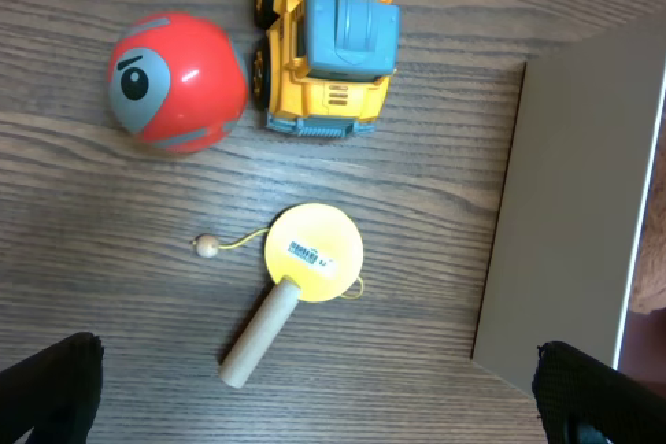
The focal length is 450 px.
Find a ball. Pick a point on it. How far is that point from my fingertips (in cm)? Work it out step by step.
Where the fingertips would meet: pixel (317, 356), depth ≈ 9.5 cm
Ball: pixel (177, 76), depth ≈ 16.8 cm
Ahead = object depth − fingertip depth = 16.8 − 9.5 = 7.3 cm
Right of the fingertips ≈ -5.4 cm
Down from the fingertips ≈ -8.0 cm
Distance = √(ahead² + right² + down²) = √(7.3² + (-5.4)² + (-8.0)²) = 12.1 cm
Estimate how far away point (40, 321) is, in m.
0.21
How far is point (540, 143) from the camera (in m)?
0.25
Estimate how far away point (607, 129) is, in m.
0.21
